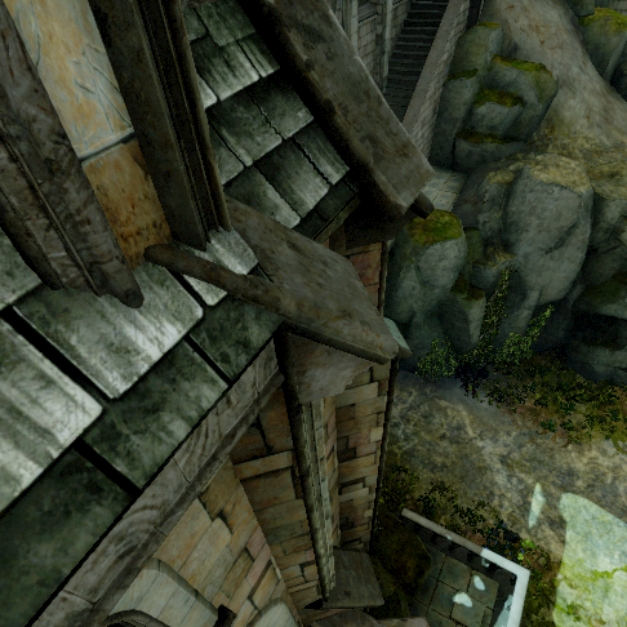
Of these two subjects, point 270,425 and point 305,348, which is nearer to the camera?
point 305,348

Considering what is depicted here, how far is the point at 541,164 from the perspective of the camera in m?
15.3

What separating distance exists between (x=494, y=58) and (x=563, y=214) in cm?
830

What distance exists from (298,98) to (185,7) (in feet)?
3.30

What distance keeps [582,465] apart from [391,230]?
16.2 m

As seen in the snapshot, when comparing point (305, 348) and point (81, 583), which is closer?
point (81, 583)

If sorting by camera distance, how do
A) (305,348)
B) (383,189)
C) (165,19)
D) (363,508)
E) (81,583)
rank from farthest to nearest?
1. (363,508)
2. (383,189)
3. (305,348)
4. (81,583)
5. (165,19)

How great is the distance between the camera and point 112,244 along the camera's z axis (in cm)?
133

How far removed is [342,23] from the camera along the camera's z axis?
14305mm

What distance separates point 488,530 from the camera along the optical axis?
13.7m

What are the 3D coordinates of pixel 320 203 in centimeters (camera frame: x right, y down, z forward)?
(5, -86, 334)

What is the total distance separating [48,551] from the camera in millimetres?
1158

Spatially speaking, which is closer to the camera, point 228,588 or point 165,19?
point 165,19

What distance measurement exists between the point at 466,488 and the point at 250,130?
1546cm

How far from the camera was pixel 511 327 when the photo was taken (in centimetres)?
1802

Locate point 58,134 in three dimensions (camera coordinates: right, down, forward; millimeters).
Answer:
(-662, -460, 1096)

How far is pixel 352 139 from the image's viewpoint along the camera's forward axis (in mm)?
3506

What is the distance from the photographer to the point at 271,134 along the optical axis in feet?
10.6

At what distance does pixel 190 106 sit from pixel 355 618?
870cm

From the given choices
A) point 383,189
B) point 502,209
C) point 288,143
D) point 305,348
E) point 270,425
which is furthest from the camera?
point 502,209

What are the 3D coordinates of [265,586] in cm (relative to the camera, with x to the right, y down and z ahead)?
(-54, 306, 441)

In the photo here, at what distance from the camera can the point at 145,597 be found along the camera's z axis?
2277 mm

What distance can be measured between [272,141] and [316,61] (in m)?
0.81
